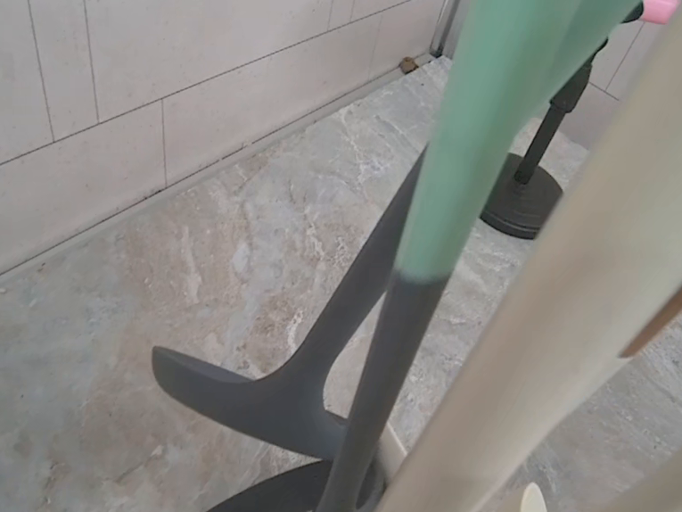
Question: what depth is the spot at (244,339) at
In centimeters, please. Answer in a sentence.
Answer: Seen from the camera, the spot at (244,339) lies at a depth of 44.6 centimeters.

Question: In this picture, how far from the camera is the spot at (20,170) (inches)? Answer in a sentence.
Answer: In camera coordinates, the spot at (20,170) has a depth of 16.8 inches.

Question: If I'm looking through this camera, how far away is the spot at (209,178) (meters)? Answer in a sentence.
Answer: The camera is separated from the spot at (209,178) by 0.544 meters.

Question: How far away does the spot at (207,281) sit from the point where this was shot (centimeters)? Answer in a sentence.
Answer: The distance from the camera to the spot at (207,281) is 47.2 centimeters.

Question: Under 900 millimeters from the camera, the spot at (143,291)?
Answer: Yes.

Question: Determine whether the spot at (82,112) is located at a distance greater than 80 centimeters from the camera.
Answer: No.

